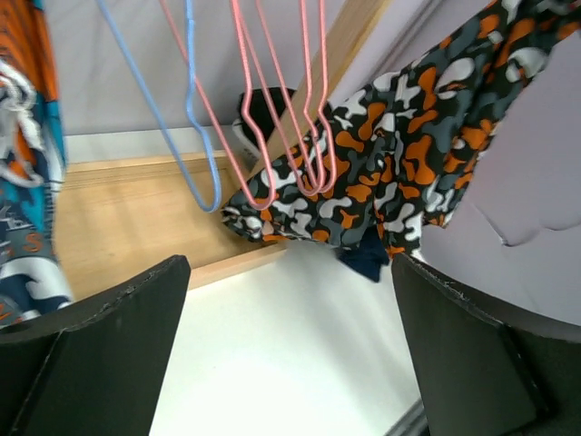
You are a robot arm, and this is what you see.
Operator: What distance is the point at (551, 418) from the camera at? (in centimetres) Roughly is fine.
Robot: Around 6 cm.
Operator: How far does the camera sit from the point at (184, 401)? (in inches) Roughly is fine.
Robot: About 19 in.
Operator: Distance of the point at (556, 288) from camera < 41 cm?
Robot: no
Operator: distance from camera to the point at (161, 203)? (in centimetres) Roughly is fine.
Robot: That's 63 cm.
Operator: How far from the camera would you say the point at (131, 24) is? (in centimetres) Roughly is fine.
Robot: 53 cm, roughly.
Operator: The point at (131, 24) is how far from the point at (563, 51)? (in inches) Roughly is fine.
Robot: I'd say 31 in.
